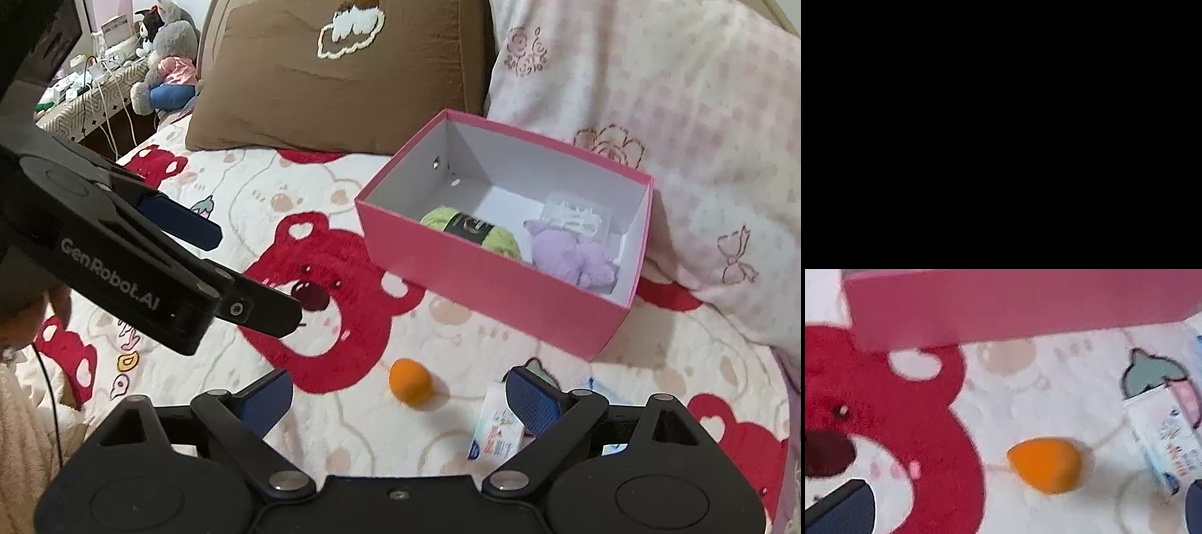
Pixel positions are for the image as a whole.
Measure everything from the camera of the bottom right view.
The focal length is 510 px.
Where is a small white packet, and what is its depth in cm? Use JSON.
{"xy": [1168, 440], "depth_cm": 37.5}
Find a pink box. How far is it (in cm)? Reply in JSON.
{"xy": [1033, 302], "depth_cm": 35.9}
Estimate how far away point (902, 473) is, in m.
0.35
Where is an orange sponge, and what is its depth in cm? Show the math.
Location: (1044, 466)
Edge pixels: (1008, 465), (1084, 465)
Size in pixels = 1084 - 1008 = 76 px
Actual size: about 5.4 cm
Depth = focal length * actual size / size in pixels = 510 * 5.4 / 76 = 36.2 cm
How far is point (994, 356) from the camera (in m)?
0.41
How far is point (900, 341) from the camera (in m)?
0.38
